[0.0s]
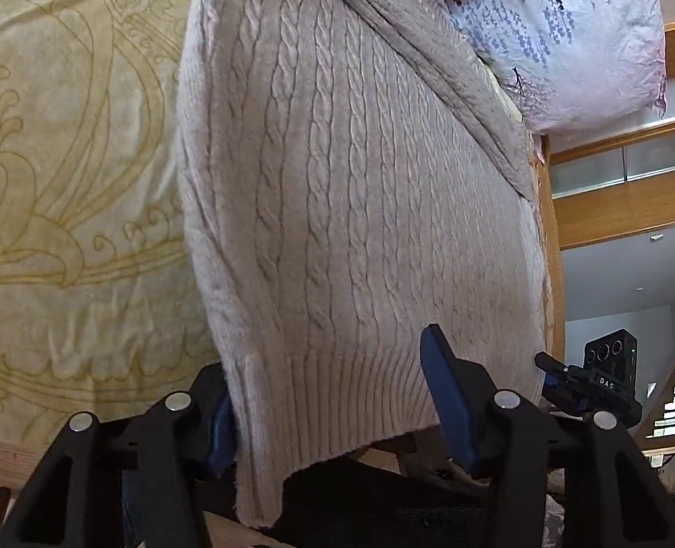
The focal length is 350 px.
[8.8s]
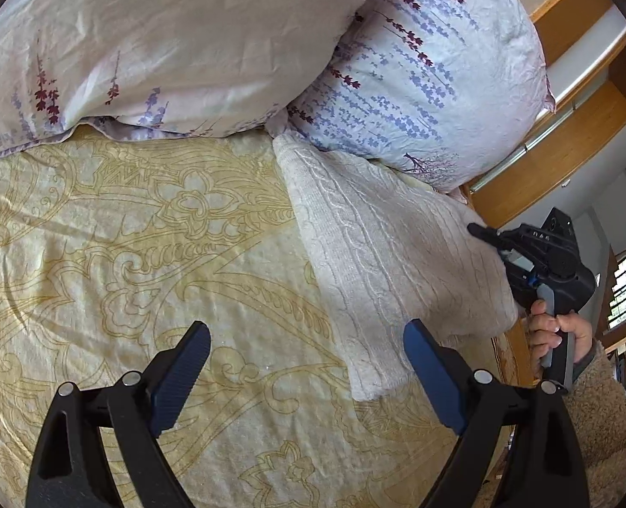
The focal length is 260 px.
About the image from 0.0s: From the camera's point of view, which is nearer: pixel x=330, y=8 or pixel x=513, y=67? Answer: pixel x=330, y=8
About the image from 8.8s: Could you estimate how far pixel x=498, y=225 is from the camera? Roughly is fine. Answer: 52 inches
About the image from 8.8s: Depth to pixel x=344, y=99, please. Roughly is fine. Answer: 9 inches
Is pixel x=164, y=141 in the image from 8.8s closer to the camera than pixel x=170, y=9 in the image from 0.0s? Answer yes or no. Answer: no
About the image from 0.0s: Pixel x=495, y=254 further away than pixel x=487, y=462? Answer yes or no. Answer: yes
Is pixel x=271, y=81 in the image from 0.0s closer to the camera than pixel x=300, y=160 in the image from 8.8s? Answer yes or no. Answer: yes
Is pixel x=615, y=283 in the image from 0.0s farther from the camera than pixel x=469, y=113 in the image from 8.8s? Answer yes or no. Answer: yes
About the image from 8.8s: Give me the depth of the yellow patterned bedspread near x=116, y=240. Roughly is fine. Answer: 5 inches
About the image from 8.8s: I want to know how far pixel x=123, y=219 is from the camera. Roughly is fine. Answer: 5 inches
